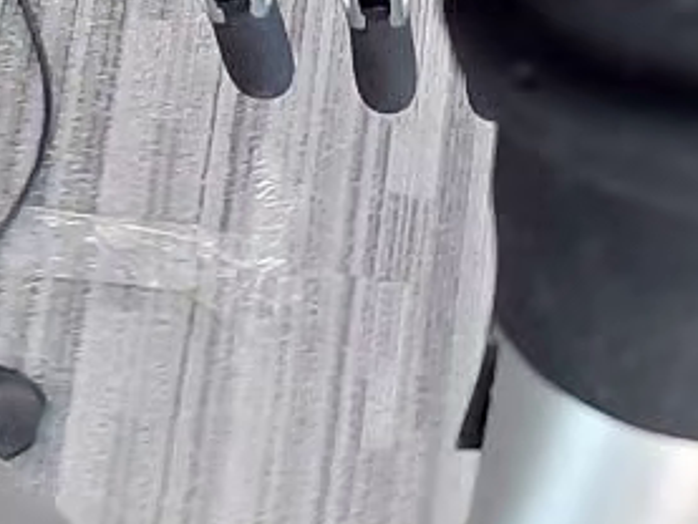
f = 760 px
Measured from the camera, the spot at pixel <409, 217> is 66.3 cm away.
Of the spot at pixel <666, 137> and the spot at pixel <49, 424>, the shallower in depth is the spot at pixel <666, 137>.
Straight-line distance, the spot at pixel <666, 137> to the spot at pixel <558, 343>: 2.2 cm.
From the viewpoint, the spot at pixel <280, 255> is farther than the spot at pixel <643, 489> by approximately 56.2 cm.
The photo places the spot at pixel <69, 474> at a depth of 58.4 cm.
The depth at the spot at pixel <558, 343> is 6.4 cm.
